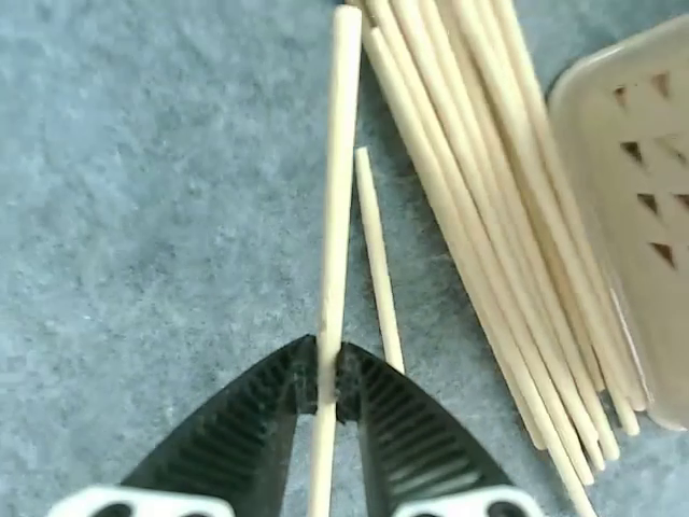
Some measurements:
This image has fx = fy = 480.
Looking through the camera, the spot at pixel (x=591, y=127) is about 146 millimetres away.
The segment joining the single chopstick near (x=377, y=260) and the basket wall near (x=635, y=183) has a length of 78 millimetres.
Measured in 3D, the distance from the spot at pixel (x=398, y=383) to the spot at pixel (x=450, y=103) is 88 millimetres.
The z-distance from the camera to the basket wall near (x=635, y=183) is 137 millimetres.
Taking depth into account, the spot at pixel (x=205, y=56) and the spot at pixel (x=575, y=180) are 122 millimetres apart.
